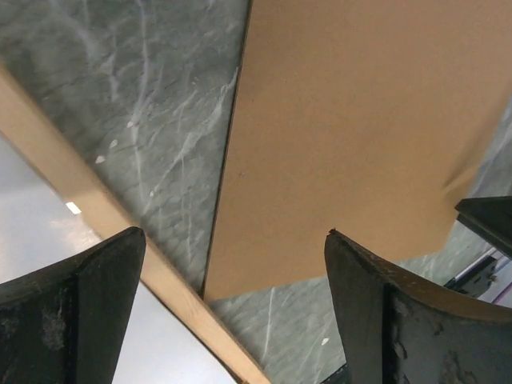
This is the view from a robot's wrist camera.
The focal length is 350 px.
hand lined up w/ the frame moulding @ [29, 136] to within 4 cm? Format: JSON
Answer: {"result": false}
find the forward offset of the frame moulding @ [29, 136] from the fingertips along the approach axis
Answer in cm. Format: JSON
Answer: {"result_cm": 3.6}
